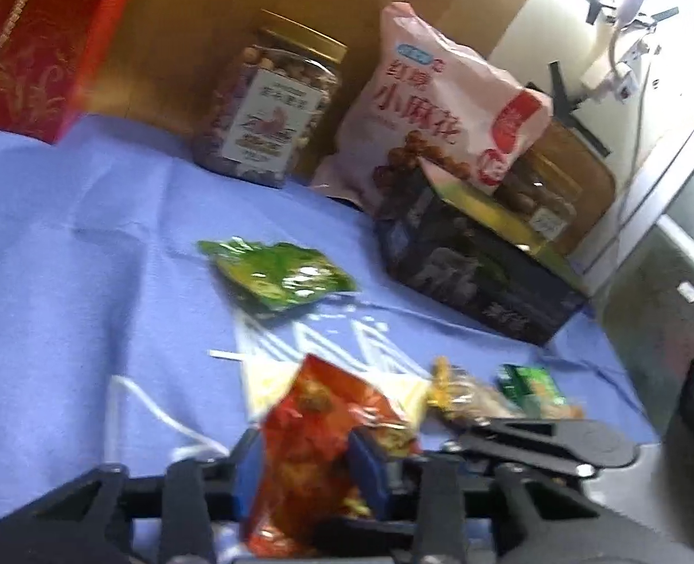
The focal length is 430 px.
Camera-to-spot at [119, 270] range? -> approx. 0.194 m
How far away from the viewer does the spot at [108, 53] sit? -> approx. 0.326 m
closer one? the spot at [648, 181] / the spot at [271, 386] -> the spot at [271, 386]
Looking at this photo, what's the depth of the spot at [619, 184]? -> approx. 0.664 m
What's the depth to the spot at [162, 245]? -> approx. 0.229 m
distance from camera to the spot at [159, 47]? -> approx. 0.353 m
